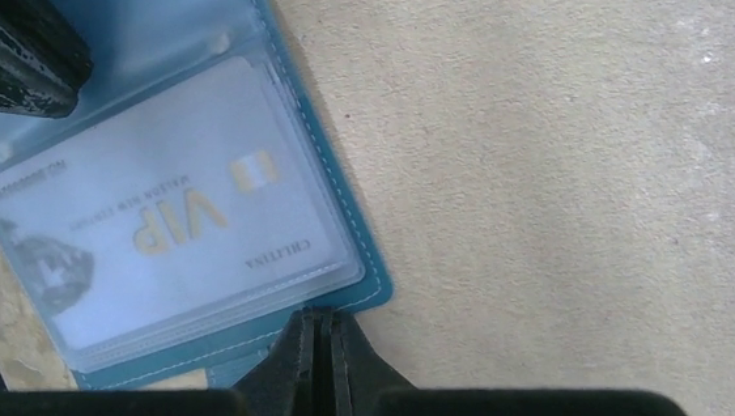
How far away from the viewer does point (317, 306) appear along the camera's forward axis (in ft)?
0.456

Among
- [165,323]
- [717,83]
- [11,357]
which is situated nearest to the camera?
[717,83]

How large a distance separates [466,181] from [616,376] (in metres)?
0.065

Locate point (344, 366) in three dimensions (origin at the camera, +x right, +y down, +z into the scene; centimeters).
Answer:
(-0.4, 2.7, 9.7)

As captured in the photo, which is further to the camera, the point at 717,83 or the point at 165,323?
the point at 165,323

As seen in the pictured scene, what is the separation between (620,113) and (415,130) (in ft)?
0.156

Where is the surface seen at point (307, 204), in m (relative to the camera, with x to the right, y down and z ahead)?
(-0.015, -0.001, 0.139)

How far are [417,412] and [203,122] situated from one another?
11.6 cm

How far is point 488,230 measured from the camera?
0.146 meters

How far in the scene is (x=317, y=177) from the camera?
0.137 metres

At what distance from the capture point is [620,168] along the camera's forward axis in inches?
5.45

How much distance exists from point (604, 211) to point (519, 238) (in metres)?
0.021

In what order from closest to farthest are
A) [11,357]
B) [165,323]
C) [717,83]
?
1. [717,83]
2. [165,323]
3. [11,357]

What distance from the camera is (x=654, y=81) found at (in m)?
0.132

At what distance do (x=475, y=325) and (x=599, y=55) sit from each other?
74 millimetres

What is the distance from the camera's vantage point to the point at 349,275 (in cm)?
14.5

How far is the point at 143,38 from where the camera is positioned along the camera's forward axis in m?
0.135

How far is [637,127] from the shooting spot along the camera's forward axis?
0.445 ft

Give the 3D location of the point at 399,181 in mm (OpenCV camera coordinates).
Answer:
(8, -7, 146)

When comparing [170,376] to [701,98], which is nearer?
[701,98]

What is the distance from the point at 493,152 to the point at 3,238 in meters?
0.136

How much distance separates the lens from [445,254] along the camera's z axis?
14.9 cm
